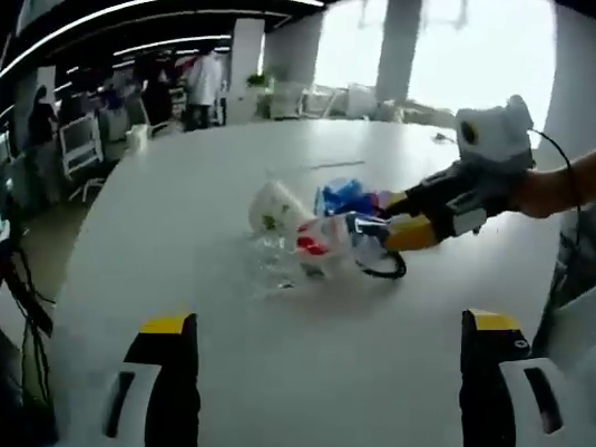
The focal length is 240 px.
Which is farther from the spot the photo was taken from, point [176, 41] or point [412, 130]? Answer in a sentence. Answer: Of point [176, 41] and point [412, 130], the camera is farther from point [176, 41].
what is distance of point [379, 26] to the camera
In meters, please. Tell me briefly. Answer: In camera coordinates, point [379, 26] has a depth of 2.354 m.
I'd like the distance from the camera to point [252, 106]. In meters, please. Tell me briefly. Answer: The photo places point [252, 106] at a depth of 2.912 m.
